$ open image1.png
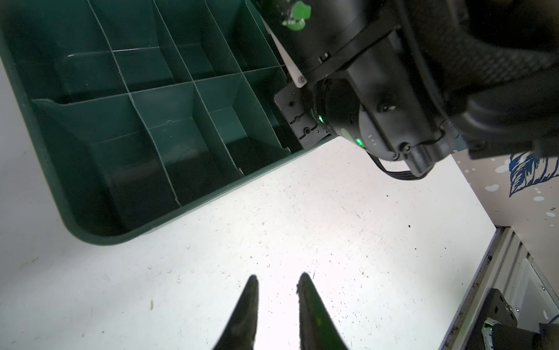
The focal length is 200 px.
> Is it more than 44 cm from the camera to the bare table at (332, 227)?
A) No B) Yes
A
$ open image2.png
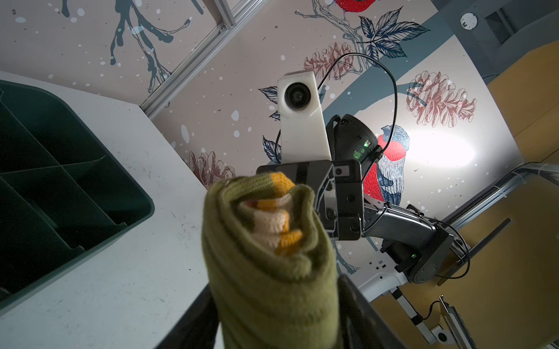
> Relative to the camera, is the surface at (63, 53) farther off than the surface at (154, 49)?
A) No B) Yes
A
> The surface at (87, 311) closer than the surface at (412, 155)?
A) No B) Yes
B
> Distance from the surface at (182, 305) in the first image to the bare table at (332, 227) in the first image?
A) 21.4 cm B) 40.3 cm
A
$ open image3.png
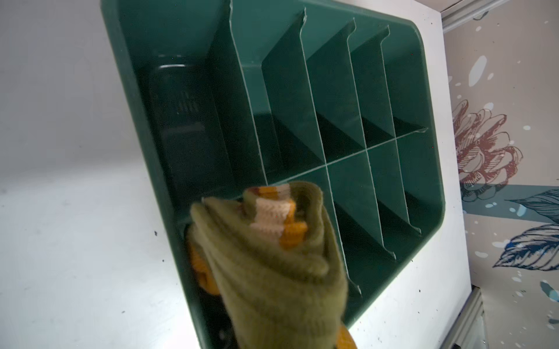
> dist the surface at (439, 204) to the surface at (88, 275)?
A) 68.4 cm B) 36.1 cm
B
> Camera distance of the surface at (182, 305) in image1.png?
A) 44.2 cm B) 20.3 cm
B
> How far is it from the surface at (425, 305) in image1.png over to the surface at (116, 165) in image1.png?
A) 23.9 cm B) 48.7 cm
B
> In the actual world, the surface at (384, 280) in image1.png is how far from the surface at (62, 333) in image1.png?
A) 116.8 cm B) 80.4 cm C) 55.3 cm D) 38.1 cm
D
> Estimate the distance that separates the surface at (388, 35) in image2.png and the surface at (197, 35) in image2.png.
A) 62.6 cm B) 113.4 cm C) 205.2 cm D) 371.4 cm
A
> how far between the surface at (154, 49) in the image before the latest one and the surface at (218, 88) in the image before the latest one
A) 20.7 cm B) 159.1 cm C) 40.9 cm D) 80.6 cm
A
